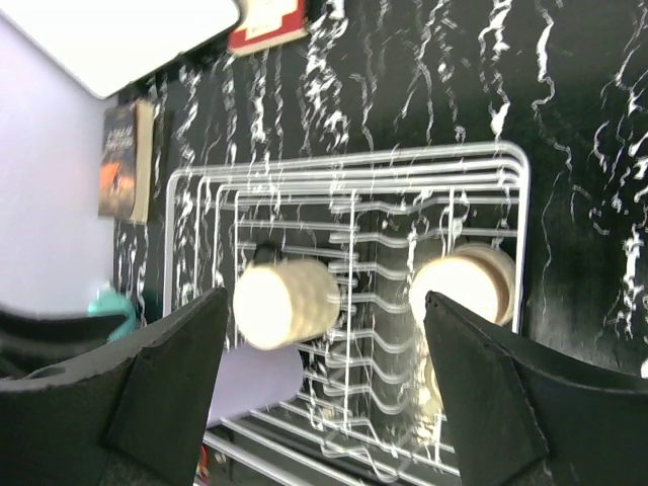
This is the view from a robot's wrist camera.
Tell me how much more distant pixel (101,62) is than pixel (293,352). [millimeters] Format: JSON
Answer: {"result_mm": 207}
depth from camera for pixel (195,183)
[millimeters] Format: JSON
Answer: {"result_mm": 637}
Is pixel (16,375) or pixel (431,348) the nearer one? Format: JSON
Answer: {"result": "pixel (431,348)"}
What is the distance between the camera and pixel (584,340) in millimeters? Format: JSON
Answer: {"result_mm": 335}
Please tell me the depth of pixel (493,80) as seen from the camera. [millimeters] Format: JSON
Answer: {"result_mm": 379}
